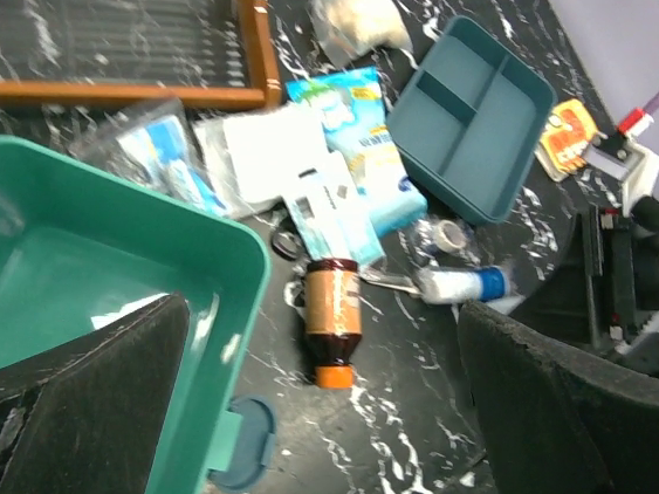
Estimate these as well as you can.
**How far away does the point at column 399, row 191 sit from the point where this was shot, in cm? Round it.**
41

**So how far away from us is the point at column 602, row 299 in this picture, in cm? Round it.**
33

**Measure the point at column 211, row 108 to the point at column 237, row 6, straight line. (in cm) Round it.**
12

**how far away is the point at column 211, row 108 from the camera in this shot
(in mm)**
389

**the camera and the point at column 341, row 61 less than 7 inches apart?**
no

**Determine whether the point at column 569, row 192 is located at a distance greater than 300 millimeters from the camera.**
yes

